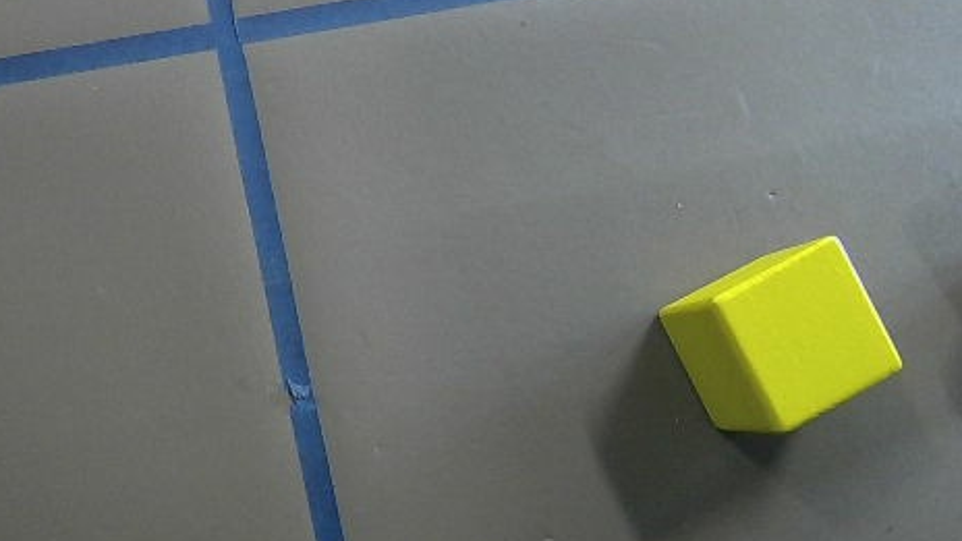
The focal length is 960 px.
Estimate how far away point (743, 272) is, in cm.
34.0
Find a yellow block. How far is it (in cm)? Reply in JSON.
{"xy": [782, 336], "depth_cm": 31.1}
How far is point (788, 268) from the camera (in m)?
0.31
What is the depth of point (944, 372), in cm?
36.6
